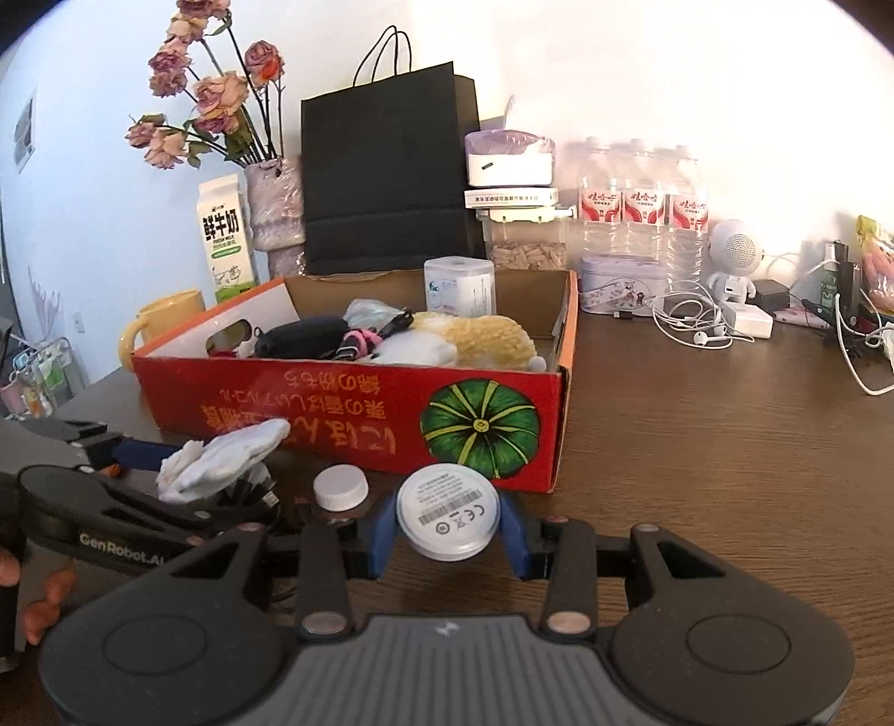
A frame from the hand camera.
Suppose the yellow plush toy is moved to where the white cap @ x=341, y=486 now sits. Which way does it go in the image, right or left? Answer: Left.
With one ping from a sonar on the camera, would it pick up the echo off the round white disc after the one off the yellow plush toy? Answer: No.
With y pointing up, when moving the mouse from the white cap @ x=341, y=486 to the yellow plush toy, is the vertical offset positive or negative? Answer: Positive.
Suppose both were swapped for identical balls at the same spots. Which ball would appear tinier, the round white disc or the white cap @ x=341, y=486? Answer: The white cap.
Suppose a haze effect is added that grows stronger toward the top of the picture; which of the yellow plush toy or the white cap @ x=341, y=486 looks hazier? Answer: The yellow plush toy.
